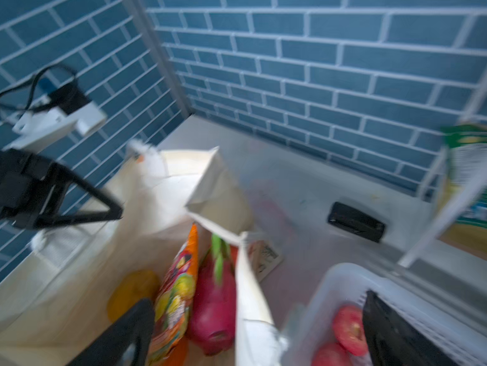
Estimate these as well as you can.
- To get my fingers lined up with the green packet near x=472, y=140, which way and how far do I move sideways?
- 29.1 cm right.
- What's the approach distance from the fingertips to the green packet near x=472, y=140?
- Around 21.0 cm.
- wrist camera vertical offset from the gripper axis to the green packet near x=472, y=140
- 1.2 cm up.
